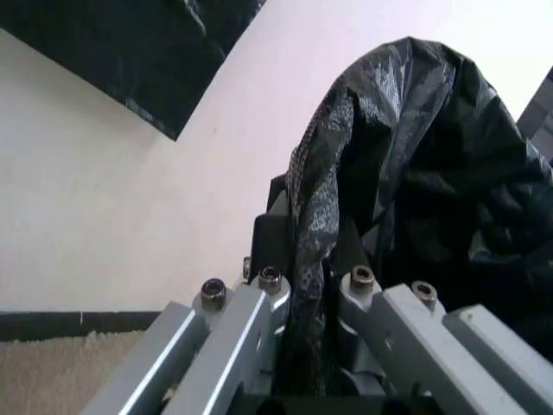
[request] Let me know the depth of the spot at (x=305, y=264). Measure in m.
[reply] 0.095 m.
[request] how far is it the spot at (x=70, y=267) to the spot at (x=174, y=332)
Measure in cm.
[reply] 52.8 cm.
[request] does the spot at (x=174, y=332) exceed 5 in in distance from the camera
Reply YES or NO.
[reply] NO.
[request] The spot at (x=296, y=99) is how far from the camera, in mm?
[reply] 564 mm.
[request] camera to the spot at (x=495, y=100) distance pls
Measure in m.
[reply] 0.142 m.
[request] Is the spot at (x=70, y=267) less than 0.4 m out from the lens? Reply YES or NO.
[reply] NO.
